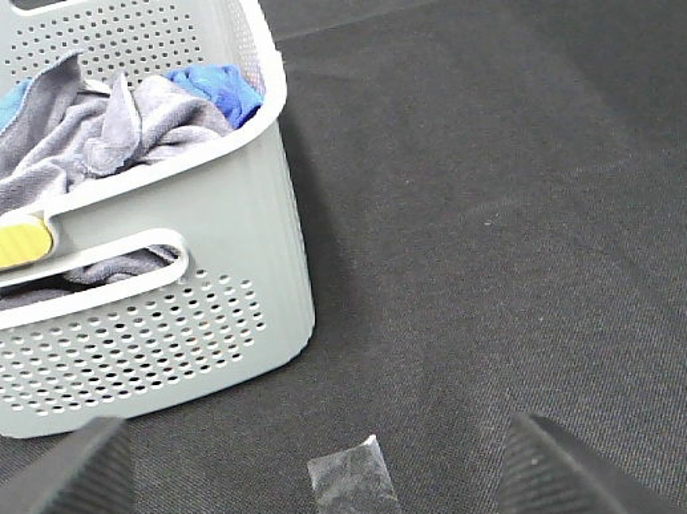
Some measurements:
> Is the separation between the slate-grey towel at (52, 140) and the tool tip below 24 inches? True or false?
true
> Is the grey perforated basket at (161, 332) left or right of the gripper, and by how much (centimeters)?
left 8.2 centimeters
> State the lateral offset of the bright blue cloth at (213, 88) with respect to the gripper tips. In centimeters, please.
left 7.3 centimeters
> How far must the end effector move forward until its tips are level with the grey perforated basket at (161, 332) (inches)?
9.0 inches
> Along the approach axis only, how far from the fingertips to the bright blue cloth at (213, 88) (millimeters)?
426 millimeters
